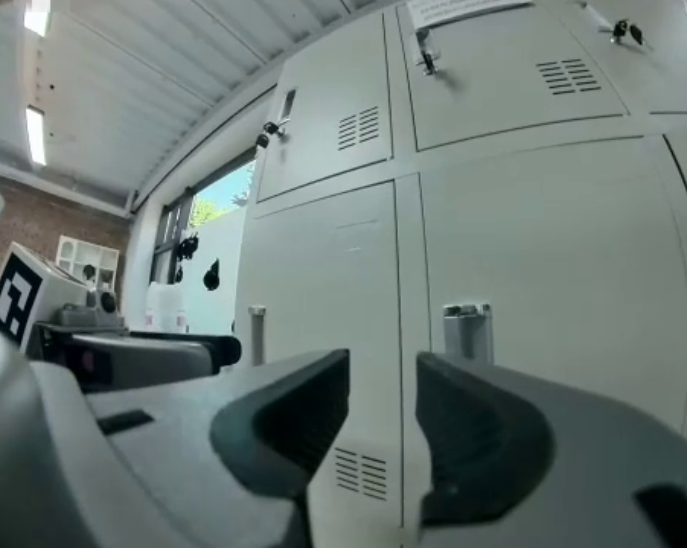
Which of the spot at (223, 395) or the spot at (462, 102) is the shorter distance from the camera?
The spot at (223, 395)
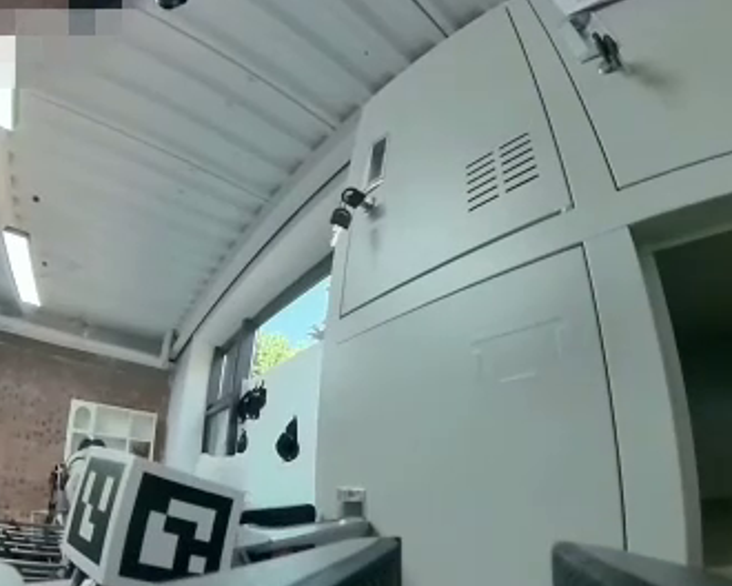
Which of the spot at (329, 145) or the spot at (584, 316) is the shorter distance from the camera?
The spot at (584, 316)
